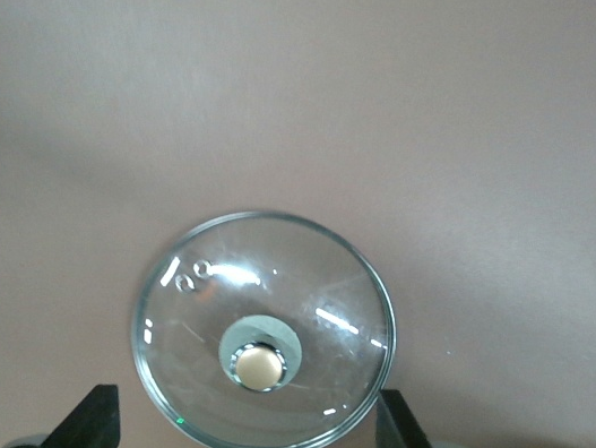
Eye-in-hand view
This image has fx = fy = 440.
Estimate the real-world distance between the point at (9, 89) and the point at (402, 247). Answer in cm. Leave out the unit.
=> 36.5
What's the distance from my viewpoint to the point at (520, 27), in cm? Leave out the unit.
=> 37.8
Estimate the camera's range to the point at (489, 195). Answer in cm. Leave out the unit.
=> 39.4
